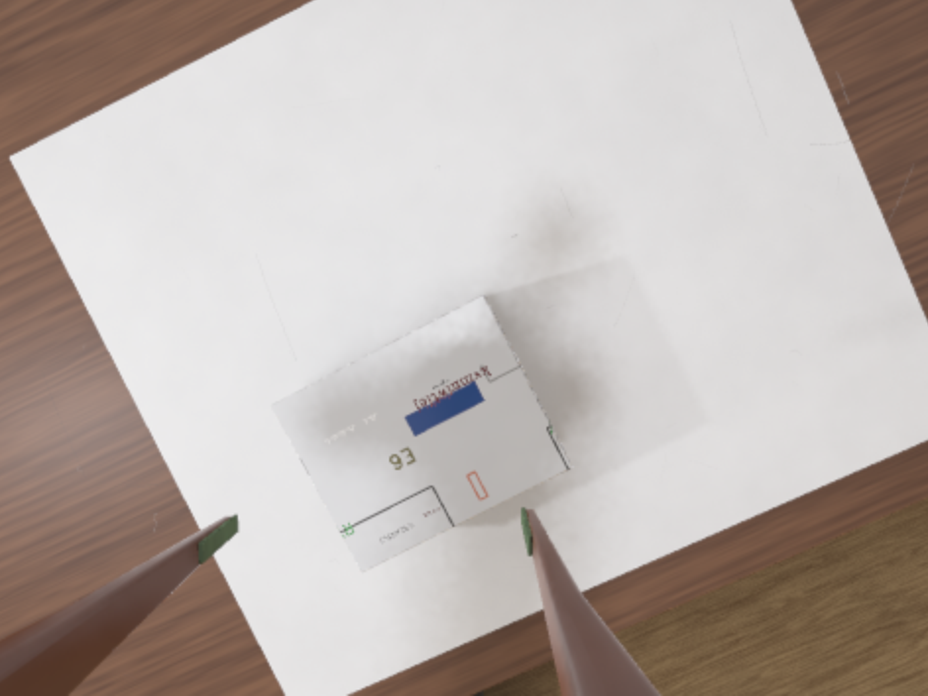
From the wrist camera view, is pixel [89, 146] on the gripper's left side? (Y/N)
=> Y
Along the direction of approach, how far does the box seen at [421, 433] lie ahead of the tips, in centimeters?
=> 10.0 centimeters
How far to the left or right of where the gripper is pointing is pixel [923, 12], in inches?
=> 11.3 inches to the right
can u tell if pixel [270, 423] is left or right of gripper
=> left
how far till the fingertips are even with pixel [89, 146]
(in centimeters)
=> 15.8 centimeters
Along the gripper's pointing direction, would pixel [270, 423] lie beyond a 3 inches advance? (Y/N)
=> Y
